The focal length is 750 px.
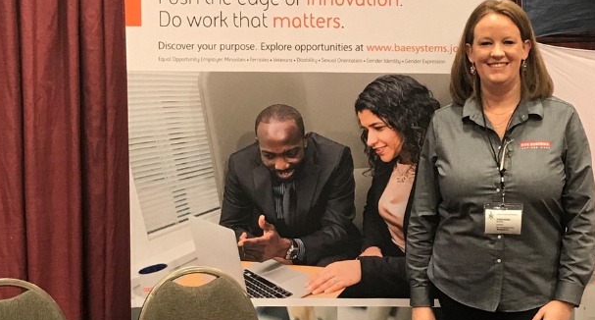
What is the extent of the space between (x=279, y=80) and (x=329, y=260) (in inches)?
26.1

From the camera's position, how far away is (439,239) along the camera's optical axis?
2.18 meters

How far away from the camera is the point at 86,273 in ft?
9.20

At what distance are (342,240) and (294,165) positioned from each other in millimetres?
322

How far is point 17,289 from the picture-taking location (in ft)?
9.02

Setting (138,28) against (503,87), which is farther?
(138,28)

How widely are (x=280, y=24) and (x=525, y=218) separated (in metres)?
1.08

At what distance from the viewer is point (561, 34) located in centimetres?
287

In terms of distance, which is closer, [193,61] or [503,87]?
[503,87]

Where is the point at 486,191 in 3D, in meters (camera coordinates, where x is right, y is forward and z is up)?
(0.53, 2.06, -0.09)

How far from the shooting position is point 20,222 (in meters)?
2.67

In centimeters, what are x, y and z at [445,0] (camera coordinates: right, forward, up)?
(52, 262, 56)

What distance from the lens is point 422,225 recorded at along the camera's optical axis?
222 centimetres

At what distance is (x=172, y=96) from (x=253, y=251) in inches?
24.0

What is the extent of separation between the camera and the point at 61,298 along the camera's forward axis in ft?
8.84

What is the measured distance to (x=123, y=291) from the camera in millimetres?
2820

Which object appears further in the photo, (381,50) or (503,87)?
(381,50)

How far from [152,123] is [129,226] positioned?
1.25ft

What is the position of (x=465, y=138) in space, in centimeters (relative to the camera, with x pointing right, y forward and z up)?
(48, 213, 6)

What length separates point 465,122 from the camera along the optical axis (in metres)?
2.15

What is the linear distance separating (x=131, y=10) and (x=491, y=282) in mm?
1451
